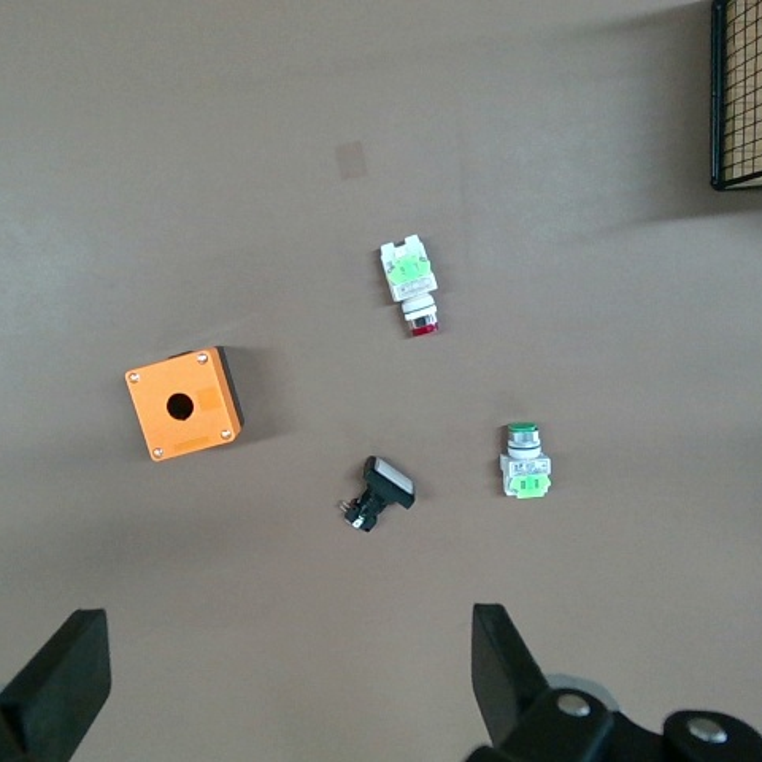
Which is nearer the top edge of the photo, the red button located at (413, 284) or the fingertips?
the red button located at (413, 284)
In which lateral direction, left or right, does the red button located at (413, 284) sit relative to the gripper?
right
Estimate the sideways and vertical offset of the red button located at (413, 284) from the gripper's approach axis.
7.7 cm right; 11.7 cm up
